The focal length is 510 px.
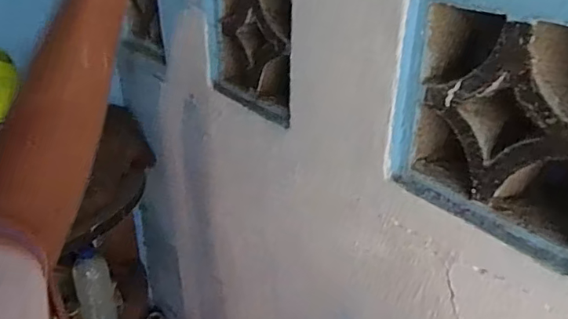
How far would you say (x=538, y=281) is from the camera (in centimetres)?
40.8

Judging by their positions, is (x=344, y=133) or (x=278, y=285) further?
(x=278, y=285)

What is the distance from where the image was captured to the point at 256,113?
2.240 ft

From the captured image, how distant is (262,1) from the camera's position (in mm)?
619

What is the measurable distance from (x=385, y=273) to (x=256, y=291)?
0.339 m

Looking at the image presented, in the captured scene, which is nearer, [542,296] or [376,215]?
[542,296]

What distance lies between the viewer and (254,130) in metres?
0.688

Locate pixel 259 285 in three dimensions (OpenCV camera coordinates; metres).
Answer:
(-0.041, 0.206, 0.822)

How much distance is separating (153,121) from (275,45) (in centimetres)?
44.3

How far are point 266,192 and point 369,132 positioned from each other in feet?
0.764

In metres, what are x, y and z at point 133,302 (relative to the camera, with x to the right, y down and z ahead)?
(-0.331, 0.315, 1.095)

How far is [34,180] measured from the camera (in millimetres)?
347

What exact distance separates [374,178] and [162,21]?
47.6cm

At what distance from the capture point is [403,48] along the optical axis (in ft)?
1.502

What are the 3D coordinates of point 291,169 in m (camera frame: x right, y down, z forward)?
(0.009, 0.013, 0.636)

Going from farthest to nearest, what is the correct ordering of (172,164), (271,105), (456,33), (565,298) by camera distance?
(172,164) > (271,105) > (456,33) > (565,298)

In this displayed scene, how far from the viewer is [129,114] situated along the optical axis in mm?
1070

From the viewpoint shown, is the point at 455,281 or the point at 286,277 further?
the point at 286,277

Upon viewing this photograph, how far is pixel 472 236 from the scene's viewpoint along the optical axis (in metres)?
0.444

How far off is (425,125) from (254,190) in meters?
0.315

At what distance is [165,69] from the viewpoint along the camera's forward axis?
0.863 m

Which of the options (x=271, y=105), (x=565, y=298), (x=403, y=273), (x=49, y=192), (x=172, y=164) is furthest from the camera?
(x=172, y=164)

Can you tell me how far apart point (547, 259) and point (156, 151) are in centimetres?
76.8
